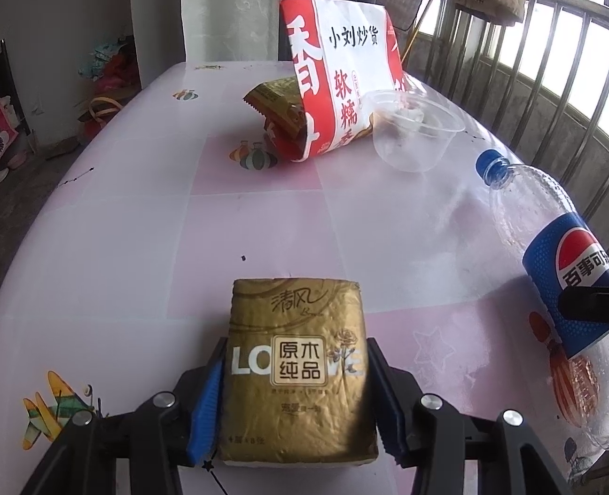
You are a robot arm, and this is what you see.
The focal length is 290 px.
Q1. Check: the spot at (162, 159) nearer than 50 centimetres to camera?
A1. Yes

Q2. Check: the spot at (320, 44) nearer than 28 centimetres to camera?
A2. Yes

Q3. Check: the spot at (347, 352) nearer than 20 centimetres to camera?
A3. Yes

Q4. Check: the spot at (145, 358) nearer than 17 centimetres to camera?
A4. Yes

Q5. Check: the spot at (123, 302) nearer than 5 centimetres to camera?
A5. No

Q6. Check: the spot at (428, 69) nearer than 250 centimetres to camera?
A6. Yes

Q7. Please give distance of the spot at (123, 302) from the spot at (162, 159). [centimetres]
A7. 14.4

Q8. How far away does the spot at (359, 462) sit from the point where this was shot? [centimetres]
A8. 7.3

